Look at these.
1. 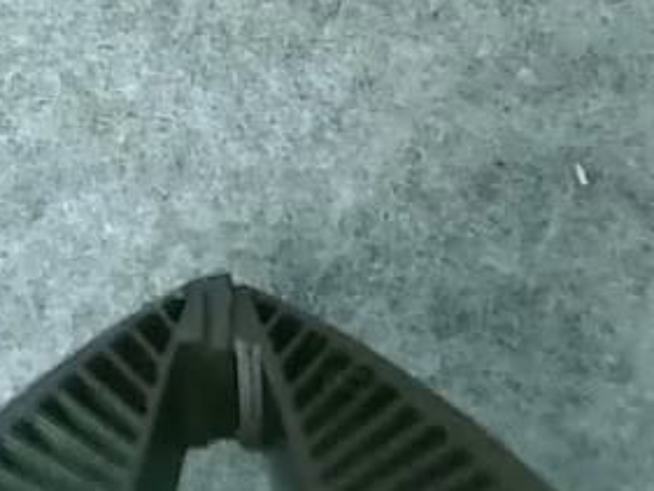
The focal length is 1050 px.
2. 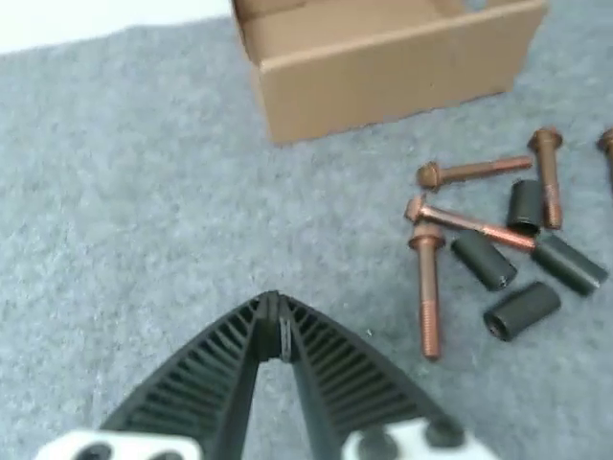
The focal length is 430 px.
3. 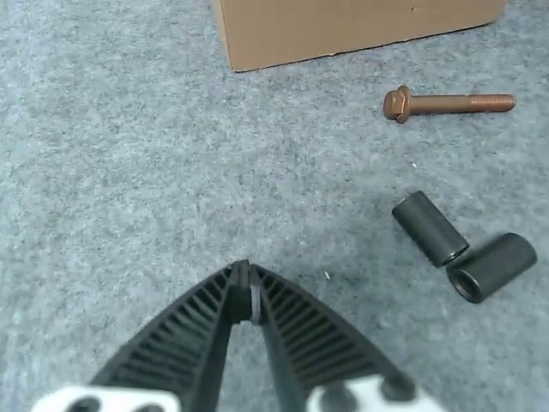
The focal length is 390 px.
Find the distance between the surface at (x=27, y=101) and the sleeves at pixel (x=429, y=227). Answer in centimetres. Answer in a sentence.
It's about 25.2 centimeters.

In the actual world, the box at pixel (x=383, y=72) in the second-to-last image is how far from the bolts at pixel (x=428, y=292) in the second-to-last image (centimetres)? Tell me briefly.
~14.2 centimeters

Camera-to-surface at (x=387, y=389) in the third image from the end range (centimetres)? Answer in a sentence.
It's 11.0 centimeters away.

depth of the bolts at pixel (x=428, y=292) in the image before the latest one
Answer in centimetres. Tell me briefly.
23.4 centimeters.

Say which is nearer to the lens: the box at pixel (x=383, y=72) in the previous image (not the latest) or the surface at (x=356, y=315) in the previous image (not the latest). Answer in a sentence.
The surface at (x=356, y=315) in the previous image (not the latest) is closest.

